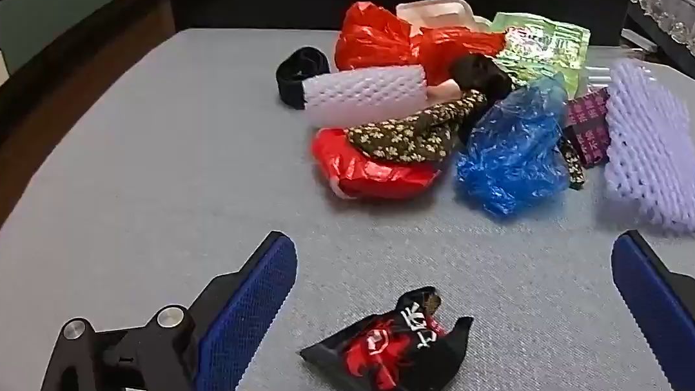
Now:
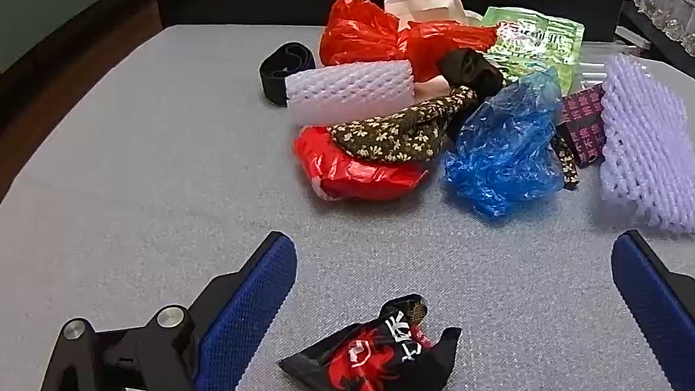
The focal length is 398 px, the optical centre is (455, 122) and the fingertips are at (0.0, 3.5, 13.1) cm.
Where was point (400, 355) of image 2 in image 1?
[416, 342]
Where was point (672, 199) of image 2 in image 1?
[674, 198]
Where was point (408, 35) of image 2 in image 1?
[420, 40]
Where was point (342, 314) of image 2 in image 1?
[359, 307]
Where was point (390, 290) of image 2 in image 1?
[405, 284]
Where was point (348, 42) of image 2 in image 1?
[362, 47]
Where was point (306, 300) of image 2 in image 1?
[324, 294]
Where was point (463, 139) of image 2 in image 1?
[474, 141]
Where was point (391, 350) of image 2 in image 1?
[407, 338]
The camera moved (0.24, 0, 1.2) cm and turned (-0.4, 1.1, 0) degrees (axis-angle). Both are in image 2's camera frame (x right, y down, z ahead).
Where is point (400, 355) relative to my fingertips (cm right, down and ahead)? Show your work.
Same point in image 1: (416, 342)
Lens distortion: too large to triangulate
Depth by eye ~ 13.4 cm
Right of the camera ~ -2.1 cm
Down from the camera ~ 9.0 cm
Offset = (right, down, depth) - fingertips = (-2.1, 9.0, 13.4) - (0.0, 3.5, 13.1) = (-2.1, 5.5, 0.3) cm
Between the fingers? no
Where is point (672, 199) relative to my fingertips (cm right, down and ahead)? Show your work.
Same point in image 1: (674, 198)
Lens distortion: too large to triangulate
Depth by eye ~ 22.3 cm
Right of the camera ~ 13.8 cm
Down from the camera ~ 4.9 cm
Offset = (right, down, depth) - fingertips = (13.8, 4.9, 22.3) - (0.0, 3.5, 13.1) = (13.8, 1.4, 9.2) cm
Between the fingers? no
